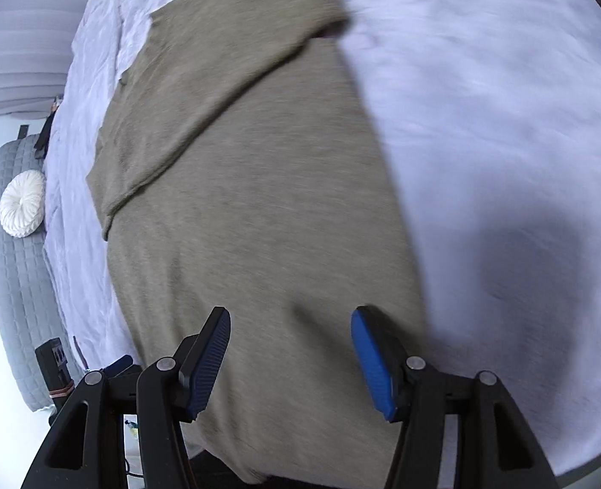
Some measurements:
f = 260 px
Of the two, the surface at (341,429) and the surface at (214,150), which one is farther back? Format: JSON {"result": "surface at (214,150)"}
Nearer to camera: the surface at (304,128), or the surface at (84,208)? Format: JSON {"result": "surface at (304,128)"}
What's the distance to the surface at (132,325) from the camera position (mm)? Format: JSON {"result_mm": 303}
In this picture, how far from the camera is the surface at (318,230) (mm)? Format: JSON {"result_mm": 139}
